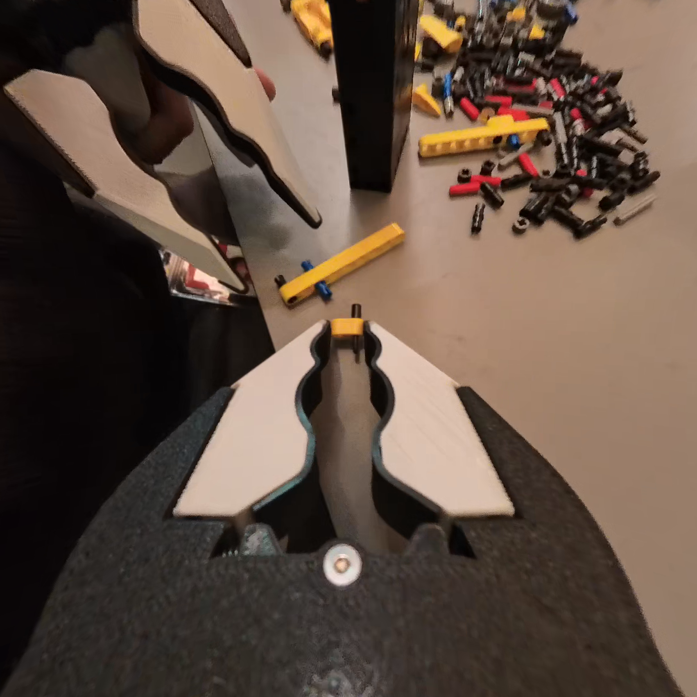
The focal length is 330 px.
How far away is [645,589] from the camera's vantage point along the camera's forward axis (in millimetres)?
114

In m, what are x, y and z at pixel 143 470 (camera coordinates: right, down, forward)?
(-0.044, 0.026, 0.071)

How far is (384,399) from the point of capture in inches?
4.08

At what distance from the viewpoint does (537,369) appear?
14.6 centimetres

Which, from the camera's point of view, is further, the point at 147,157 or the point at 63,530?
the point at 147,157

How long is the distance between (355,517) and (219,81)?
0.604ft

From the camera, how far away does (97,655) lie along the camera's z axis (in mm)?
42

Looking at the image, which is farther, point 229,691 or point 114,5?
point 114,5

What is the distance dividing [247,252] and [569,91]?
0.21 metres

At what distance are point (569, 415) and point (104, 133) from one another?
0.710 feet

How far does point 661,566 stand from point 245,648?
0.498 feet

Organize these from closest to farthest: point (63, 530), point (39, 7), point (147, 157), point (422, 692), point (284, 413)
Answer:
point (422, 692) < point (284, 413) < point (39, 7) < point (63, 530) < point (147, 157)

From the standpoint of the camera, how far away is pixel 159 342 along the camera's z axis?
22.4 cm

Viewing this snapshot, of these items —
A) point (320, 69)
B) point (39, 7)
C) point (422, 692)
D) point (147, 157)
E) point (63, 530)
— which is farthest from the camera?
point (320, 69)

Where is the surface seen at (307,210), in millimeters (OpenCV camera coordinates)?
(-19, -64, 157)

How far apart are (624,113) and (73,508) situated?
0.36 metres

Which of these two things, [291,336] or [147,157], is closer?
[291,336]

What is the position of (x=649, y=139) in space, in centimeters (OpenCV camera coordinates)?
(16.8, -11.6, 18.6)

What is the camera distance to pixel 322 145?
0.21 m

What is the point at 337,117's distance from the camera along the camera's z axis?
217 millimetres

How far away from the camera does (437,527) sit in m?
0.06

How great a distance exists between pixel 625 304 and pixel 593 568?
0.473 ft

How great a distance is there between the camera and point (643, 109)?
0.638 ft
